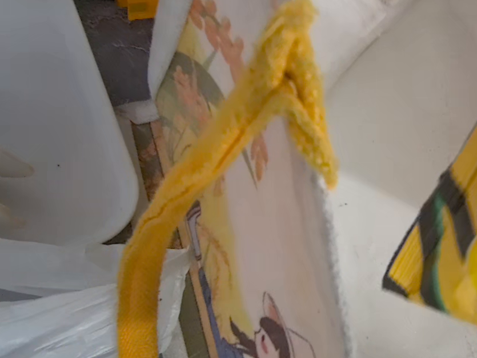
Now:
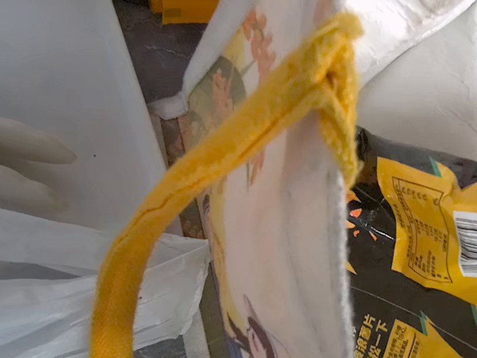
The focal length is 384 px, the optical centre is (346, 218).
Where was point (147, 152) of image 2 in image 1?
[118, 162]
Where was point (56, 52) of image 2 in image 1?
[12, 56]
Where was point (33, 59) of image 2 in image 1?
out of view
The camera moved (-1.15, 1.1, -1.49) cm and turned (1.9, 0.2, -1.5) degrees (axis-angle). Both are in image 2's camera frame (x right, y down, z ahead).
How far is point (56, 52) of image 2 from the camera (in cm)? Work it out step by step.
Same point in image 1: (12, 56)
Lens distortion: small, but non-square pixels can throw off triangulation
Depth ≈ 23.7 cm
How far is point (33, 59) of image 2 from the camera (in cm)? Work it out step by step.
Same point in image 1: out of view, so can't triangulate
Depth ≈ 22.9 cm
